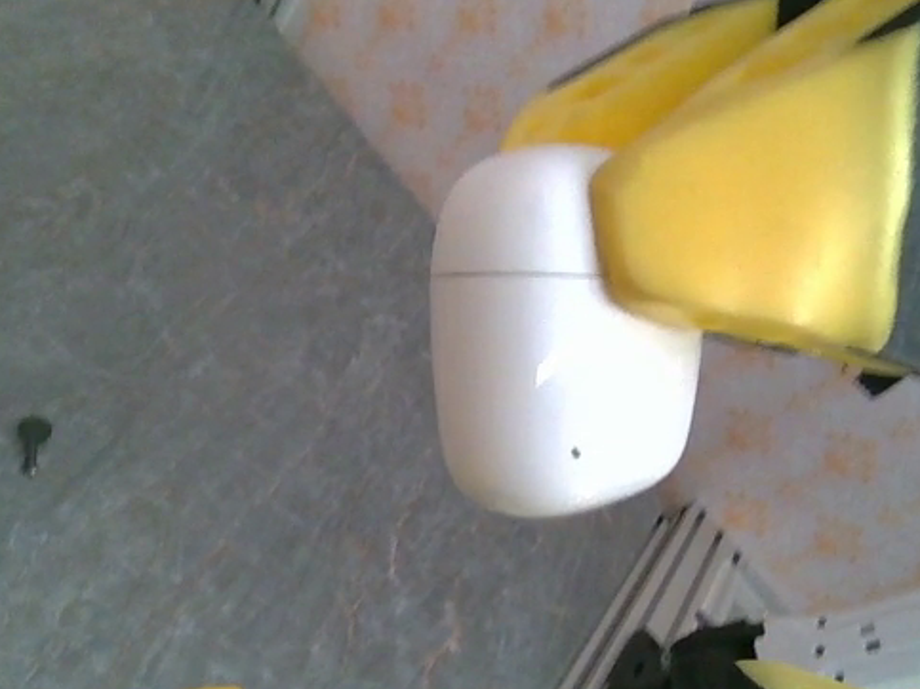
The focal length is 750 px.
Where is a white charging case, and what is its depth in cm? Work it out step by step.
Location: (564, 394)
Edge pixels: (553, 148), (576, 511)
Span in the image = √((576 - 553)² + (511 - 148)²) = 364 px
Physical span ≈ 4.1 cm
Depth = focal length × physical span / span in the image = 750 × 4.1 / 364 = 8.4 cm
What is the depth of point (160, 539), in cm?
42.6
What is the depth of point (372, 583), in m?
0.502
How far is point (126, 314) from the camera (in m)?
0.490
